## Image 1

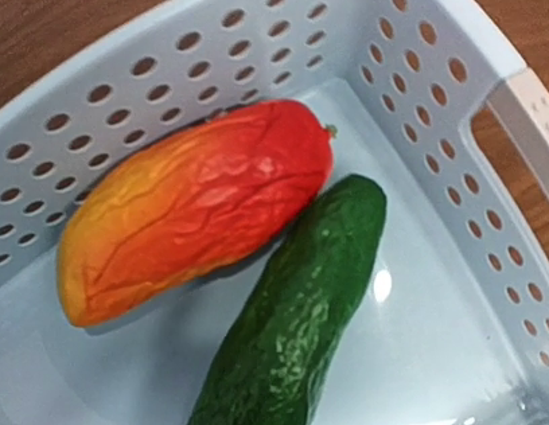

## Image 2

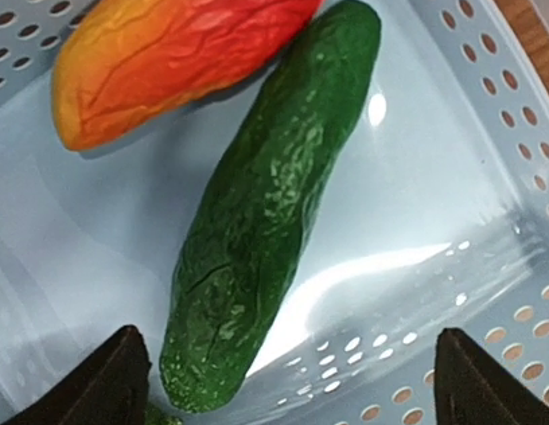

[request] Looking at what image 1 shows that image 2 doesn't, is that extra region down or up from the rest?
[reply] up
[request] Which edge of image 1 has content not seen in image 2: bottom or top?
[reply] top
